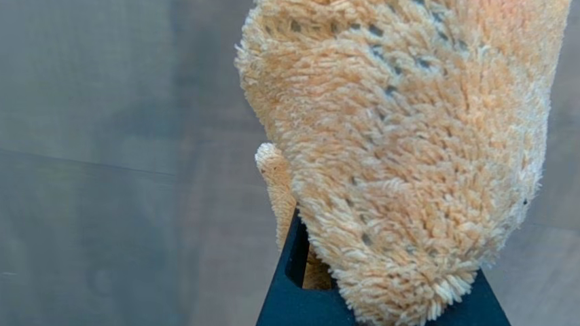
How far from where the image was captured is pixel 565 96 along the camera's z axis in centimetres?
23.2

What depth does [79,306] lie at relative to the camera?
35.1 centimetres

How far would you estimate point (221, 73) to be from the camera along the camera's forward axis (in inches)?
9.71

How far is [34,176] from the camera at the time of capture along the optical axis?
29.2 centimetres

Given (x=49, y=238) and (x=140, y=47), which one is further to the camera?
(x=49, y=238)

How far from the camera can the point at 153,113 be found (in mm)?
263

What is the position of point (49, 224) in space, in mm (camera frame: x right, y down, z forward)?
(-162, 42, 311)

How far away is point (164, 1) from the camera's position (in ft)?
0.755

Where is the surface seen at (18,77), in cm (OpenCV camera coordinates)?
(-15.1, -4.8, 25.9)

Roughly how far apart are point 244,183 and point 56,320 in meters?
0.207

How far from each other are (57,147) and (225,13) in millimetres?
137

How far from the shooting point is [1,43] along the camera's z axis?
0.249 m

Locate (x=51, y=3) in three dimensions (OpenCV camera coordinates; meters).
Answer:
(-0.121, -0.082, 0.236)

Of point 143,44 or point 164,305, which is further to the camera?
point 164,305

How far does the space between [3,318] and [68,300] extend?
0.061 m

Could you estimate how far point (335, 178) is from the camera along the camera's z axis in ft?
0.252

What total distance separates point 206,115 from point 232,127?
1.6 cm

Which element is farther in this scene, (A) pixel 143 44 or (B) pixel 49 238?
(B) pixel 49 238

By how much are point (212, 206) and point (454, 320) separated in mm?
232

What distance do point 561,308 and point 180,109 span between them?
1.012 ft

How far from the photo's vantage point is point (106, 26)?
240 millimetres
